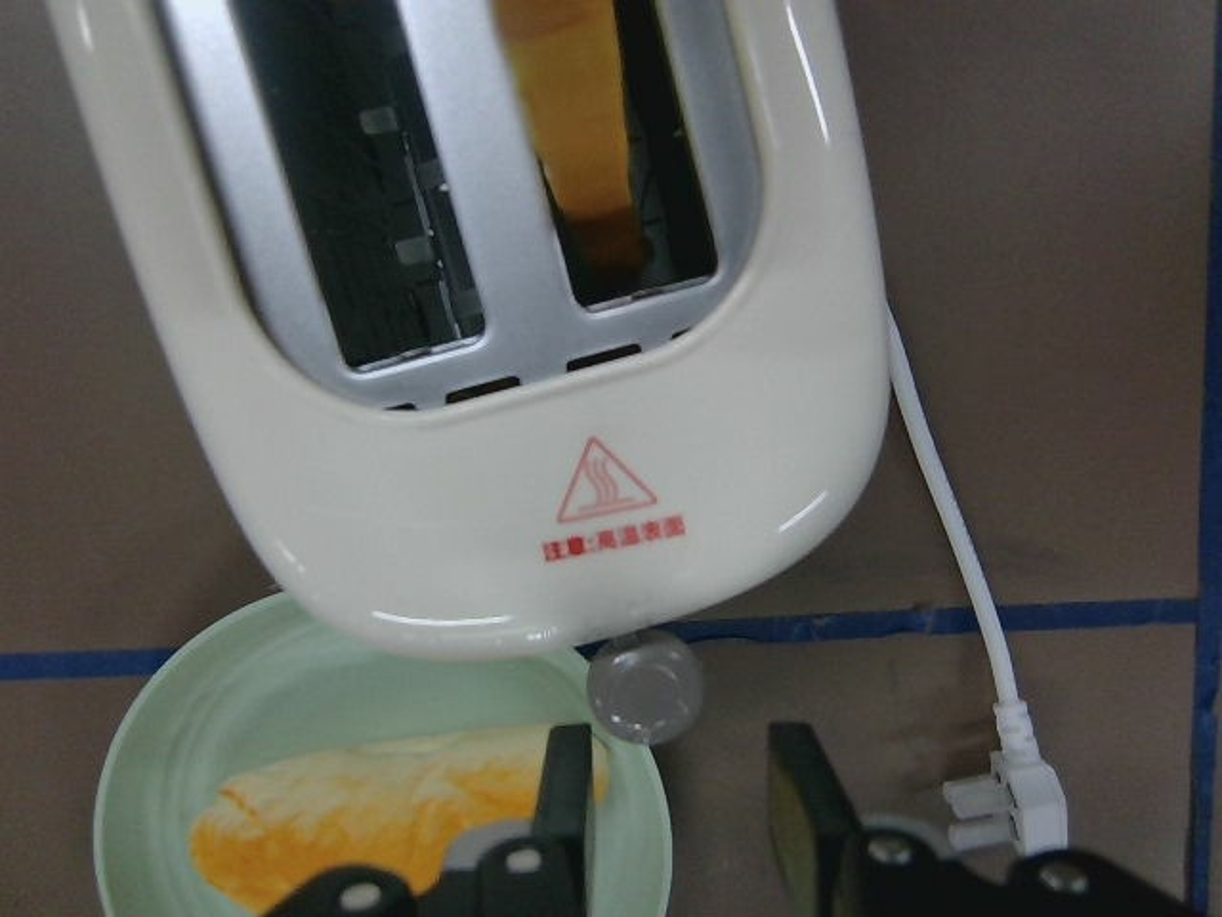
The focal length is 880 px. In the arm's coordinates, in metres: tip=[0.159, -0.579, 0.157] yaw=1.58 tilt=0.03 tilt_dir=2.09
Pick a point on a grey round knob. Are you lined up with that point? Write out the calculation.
Grey round knob: at (644, 690)
Going straight down, the gripper lands at: (670, 735)
Error right in the image ≈ -0.005 m
Error up in the image ≈ 0.010 m
Image right, in the arm's axes = (cos(yaw), sin(yaw)) = (cos(1.58), sin(1.58)) = (-0.009, 1.000)
Image up, in the arm's axes = (-sin(yaw), cos(yaw)) = (-1.000, -0.009)
Move = error right * image right + error up * image up = -0.005 * (-0.009, 1.000) + 0.010 * (-1.000, -0.009) = (-0.010, -0.005) m
Goal = tip + move = (0.159, -0.579) + (-0.010, -0.005) = (0.149, -0.584) m
Distance to move = sqrt((-0.010)^2 + (-0.005)^2) = 0.011 m
Lined up (within 0.02 m)? 0.011 < 0.02, so yes
